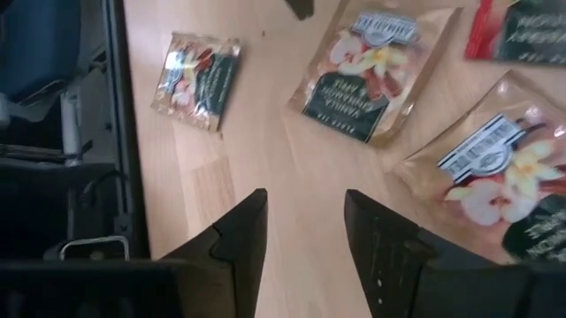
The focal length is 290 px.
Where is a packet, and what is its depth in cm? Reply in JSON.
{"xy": [199, 67], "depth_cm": 21.5}
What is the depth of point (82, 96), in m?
1.649
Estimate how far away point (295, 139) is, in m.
0.172
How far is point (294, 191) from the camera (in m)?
0.169
